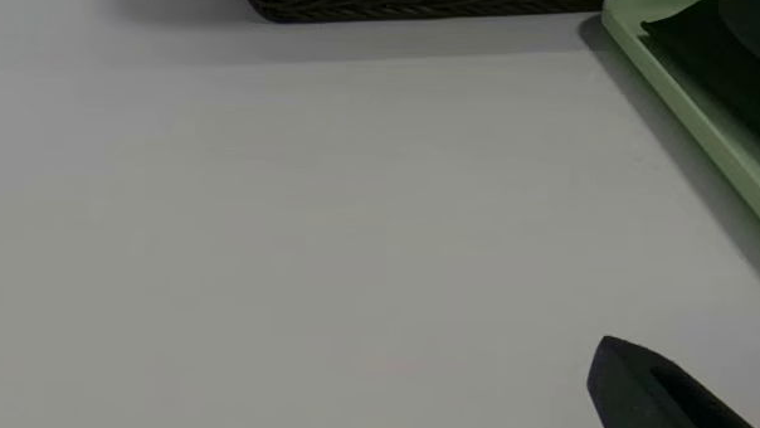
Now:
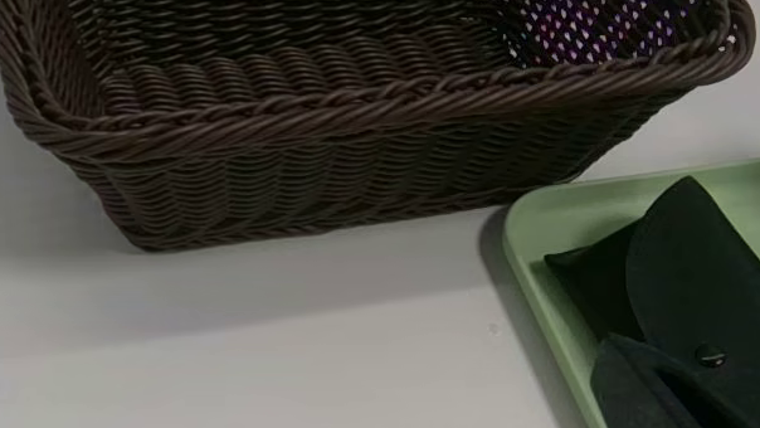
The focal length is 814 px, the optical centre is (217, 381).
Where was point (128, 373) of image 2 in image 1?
[249, 81]
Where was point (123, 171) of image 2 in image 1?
out of view
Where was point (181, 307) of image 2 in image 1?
[301, 51]
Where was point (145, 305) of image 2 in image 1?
[269, 48]
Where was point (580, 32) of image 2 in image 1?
out of view
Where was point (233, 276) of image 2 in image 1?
[349, 37]
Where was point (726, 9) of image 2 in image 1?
out of view
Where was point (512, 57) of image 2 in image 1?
out of view
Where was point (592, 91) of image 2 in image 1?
out of view
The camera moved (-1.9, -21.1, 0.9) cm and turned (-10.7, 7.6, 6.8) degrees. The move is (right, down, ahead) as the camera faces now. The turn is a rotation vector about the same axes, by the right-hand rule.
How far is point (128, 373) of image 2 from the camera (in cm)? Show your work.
In image 1: (249, 81)
Lens distortion: small
With the camera's turn undone = (249, 81) rotated by (10.7, -7.6, -6.8) degrees = (89, -105)
Disparity in y = -105 − 373 = -478 px
Pixels from centre = -105 − 381 = -486 px
Depth = (focal length × move down − pixels from centre × move ahead) ÷ disparity = (814 × (-21.1) − (-486) × 0.9) ÷ (-478) = (-17175.4 − (-437.4)) ÷ (-478) = -16738 ÷ (-478) = 35.0 cm
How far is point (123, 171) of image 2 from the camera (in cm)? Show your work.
In image 1: out of view, so can't triangulate
Depth ≈ 30.4 cm
